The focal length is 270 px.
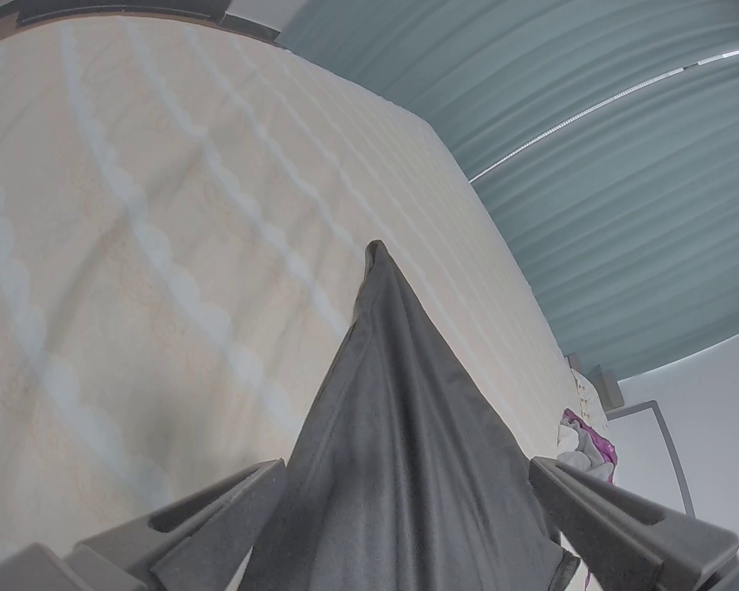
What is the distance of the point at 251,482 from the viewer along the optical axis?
69 mm

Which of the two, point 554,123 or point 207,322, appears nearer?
point 207,322

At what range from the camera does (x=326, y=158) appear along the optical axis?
12.22 inches

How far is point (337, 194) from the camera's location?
29.0cm

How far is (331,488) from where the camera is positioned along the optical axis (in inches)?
5.17

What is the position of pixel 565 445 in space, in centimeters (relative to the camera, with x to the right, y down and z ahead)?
(47.4, 35.7, 47.9)

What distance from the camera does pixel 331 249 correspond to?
9.47 inches

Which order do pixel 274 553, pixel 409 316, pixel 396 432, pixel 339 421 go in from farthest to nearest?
pixel 409 316 > pixel 396 432 > pixel 339 421 > pixel 274 553

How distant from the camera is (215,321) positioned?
14.0 cm

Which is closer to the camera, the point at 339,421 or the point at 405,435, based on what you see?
the point at 339,421

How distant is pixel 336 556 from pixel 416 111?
1764mm

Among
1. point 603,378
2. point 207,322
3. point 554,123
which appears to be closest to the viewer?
point 207,322

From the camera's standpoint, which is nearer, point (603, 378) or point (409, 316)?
point (409, 316)

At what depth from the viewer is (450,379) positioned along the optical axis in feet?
0.88

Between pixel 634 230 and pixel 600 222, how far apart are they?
0.21 meters

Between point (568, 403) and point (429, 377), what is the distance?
0.94m

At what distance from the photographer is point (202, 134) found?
0.19 metres

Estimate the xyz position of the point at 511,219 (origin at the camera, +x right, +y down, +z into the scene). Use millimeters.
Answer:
(774, -450, 1364)

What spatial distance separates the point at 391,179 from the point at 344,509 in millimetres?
435

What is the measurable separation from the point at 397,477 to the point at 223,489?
0.14 metres

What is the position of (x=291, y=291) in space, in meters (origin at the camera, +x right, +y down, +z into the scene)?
(-0.055, -0.003, 0.187)

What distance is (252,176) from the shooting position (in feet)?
0.69

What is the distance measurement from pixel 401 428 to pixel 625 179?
66.07 inches
